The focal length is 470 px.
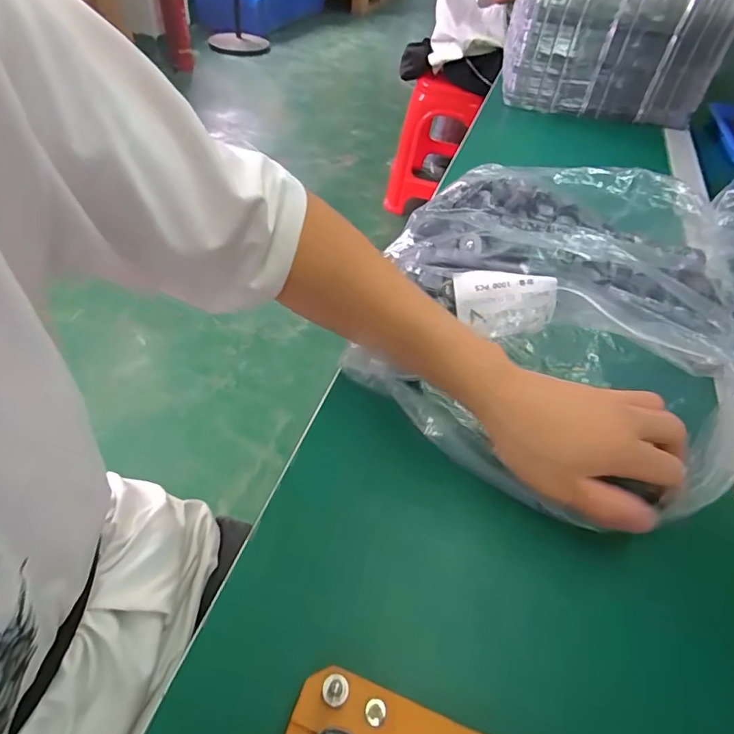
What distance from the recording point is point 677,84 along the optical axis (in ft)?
2.315

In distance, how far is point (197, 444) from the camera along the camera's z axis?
1.123 metres

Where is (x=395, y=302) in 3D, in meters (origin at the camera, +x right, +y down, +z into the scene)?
(0.019, -0.045, 0.322)

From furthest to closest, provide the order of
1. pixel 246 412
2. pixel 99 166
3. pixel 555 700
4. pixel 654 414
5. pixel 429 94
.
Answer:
pixel 429 94 > pixel 246 412 > pixel 654 414 > pixel 555 700 > pixel 99 166

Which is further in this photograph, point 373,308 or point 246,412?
point 246,412

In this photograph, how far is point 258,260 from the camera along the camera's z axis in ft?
1.001

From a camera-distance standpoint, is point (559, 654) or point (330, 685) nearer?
point (330, 685)

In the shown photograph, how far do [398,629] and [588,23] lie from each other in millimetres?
803

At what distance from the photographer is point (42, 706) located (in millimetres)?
288

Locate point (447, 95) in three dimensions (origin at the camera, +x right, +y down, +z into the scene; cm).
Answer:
(25.3, -85.6, 146.5)

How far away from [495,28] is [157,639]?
5.039ft

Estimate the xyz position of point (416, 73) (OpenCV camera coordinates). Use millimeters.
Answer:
(158, -937, 1481)

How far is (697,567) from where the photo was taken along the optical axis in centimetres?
29.5

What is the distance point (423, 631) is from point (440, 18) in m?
1.587

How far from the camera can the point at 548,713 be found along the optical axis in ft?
0.818

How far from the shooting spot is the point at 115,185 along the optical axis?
0.727 ft

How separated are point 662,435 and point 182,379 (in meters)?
1.145

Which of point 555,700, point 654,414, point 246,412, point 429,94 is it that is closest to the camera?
point 555,700

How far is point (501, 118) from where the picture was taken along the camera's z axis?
81.2 cm

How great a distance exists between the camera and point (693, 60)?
2.233 feet

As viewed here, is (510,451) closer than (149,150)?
No

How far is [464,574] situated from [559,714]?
0.253 feet

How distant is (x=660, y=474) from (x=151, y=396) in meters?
1.161
